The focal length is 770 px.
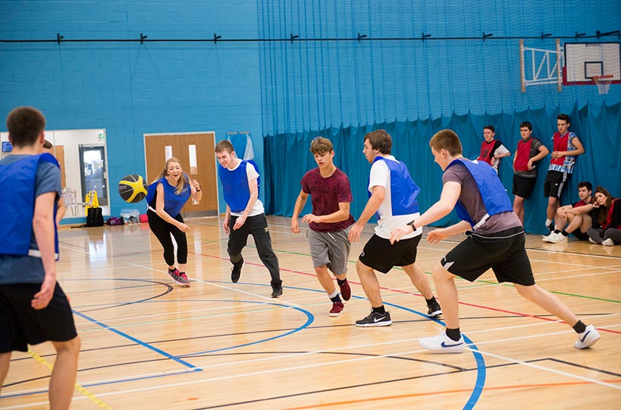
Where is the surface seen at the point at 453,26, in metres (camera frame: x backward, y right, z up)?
(-22.33, 4.14, 5.16)

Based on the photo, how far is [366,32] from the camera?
74.3 ft

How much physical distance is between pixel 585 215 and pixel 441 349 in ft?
24.7

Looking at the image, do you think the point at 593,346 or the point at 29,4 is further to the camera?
the point at 29,4

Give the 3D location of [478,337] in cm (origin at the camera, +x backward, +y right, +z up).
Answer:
(-583, 127, -100)

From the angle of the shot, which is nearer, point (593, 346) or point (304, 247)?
point (593, 346)

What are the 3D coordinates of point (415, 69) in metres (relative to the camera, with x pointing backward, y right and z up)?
(-20.52, 2.79, 3.61)

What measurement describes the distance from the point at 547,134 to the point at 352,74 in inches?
359

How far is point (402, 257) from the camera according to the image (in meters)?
6.41

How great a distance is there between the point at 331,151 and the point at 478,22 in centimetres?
1665

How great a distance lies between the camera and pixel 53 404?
12.1 ft

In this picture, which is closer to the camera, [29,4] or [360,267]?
[360,267]

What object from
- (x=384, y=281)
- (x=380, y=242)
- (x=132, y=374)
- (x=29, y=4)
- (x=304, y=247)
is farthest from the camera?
(x=29, y=4)

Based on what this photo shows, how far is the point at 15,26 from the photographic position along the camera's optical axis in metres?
20.5

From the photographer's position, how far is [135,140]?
22.1 meters

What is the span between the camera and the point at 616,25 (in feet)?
73.1

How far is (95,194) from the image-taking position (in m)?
21.2

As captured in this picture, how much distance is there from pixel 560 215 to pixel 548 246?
0.79 m

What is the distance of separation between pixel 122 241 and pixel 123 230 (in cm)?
336

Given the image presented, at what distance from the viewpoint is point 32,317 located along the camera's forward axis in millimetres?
3627

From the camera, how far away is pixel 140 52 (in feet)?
71.5

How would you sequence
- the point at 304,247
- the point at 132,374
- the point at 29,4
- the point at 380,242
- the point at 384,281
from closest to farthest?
the point at 132,374, the point at 380,242, the point at 384,281, the point at 304,247, the point at 29,4

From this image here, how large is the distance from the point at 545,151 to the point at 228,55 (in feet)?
40.3
